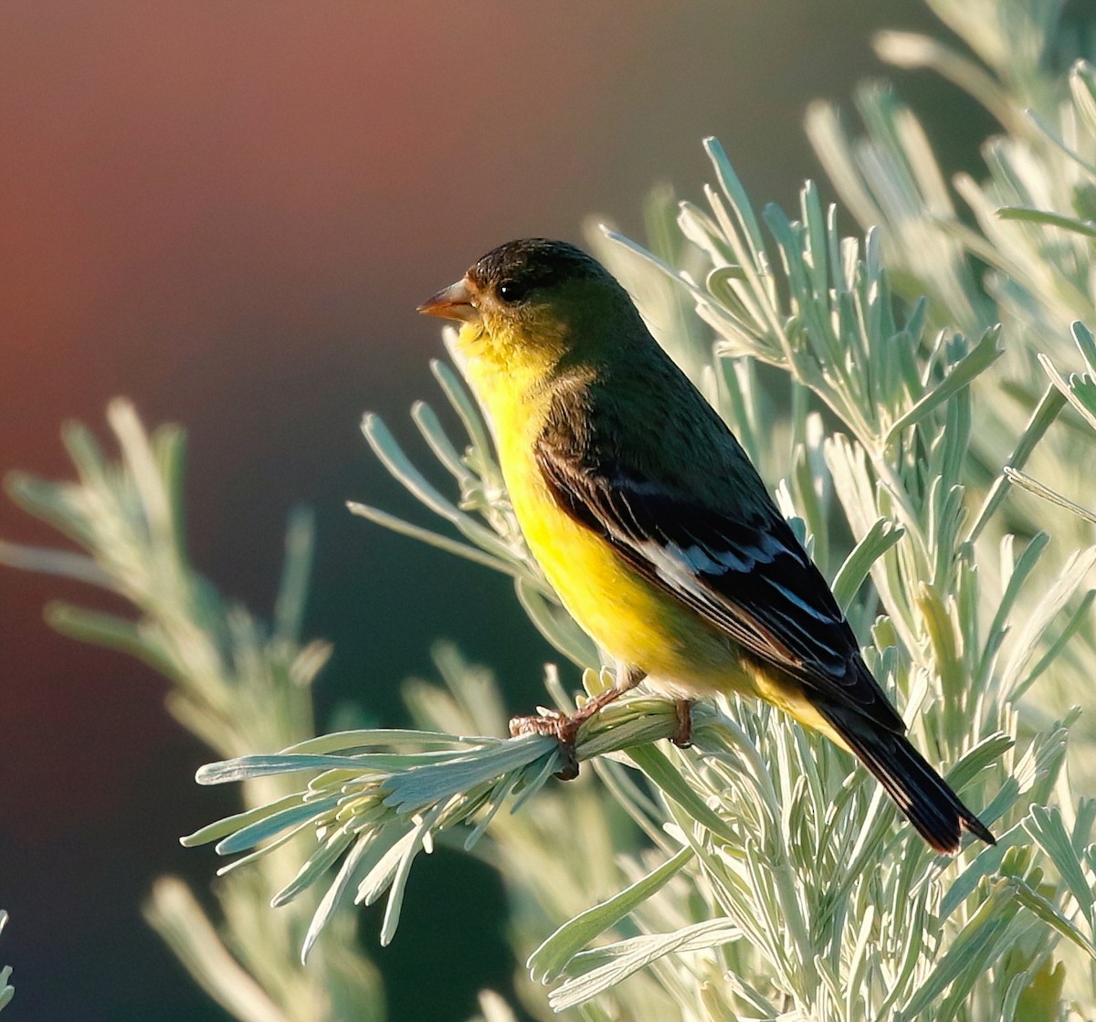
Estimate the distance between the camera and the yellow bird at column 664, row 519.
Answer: 34.6 centimetres
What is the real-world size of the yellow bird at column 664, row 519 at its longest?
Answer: 10.3 centimetres
